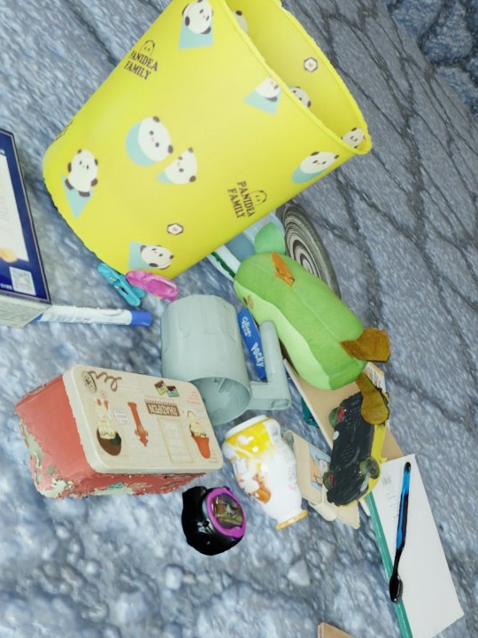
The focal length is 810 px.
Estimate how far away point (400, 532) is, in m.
0.940
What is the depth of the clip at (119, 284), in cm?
80.2
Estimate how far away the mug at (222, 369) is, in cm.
79.4
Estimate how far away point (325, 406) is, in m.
0.995
